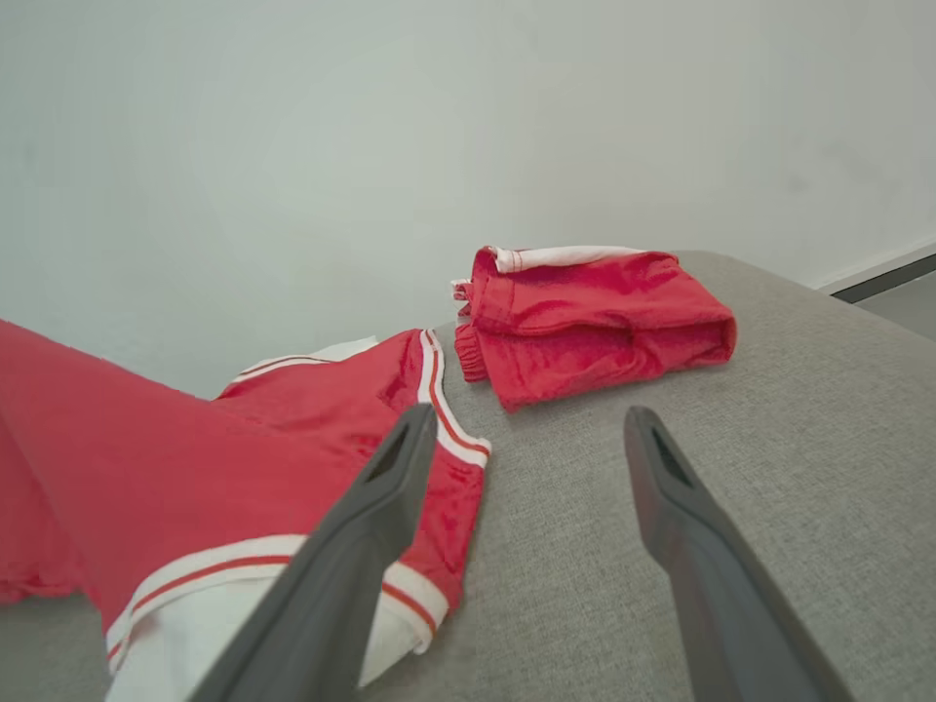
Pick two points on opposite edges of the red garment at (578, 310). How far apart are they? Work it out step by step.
Real size: about 14.8 cm
Opposite edges: (456, 339), (698, 283)
Size in the image = sqrt((698 - 456)^2 + (339 - 283)^2) = 248 px
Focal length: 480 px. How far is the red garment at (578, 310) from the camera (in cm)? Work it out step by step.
Depth = focal length * real size / size in the image = 480 * 14.8 / 248 = 28.6 cm
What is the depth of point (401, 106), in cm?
55.2
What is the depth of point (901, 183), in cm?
76.7
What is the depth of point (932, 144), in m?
0.75
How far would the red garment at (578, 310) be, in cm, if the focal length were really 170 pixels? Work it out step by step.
Depth = focal length * real size / size in the image = 170 * 14.8 / 248 = 10.1 cm
